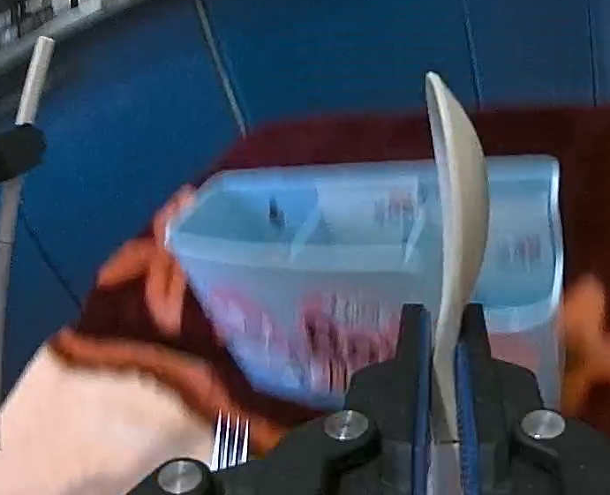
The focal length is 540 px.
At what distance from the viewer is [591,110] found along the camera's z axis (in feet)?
1.400

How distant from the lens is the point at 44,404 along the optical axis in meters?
0.374

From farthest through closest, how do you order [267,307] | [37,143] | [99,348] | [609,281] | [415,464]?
[99,348] > [609,281] > [267,307] > [37,143] > [415,464]

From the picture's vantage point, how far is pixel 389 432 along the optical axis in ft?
0.267

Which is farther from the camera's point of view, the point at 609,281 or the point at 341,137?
the point at 341,137

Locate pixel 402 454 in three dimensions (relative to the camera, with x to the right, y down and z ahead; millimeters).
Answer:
(13, 31, 76)

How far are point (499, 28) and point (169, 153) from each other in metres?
0.674

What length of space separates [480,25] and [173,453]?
0.938 m

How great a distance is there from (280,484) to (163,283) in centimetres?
38.9

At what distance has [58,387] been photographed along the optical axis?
384mm

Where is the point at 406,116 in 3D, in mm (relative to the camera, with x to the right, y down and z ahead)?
(101, -133, 531)

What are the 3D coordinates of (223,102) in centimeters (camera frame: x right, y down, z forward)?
(-13.1, -21.7, 81.1)

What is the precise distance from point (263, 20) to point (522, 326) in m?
0.702

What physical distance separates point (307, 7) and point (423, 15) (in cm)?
22.8

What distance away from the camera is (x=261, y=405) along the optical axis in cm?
31.1

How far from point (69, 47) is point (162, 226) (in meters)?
0.359

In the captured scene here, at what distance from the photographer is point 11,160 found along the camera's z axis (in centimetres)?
19.4

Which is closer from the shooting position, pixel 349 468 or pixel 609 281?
pixel 349 468

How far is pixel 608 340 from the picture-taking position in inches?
10.17

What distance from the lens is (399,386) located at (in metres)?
0.091

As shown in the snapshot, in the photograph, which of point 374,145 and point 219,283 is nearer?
point 219,283

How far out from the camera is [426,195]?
25.1 centimetres

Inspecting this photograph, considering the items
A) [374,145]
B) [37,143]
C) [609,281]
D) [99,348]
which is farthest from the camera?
[374,145]
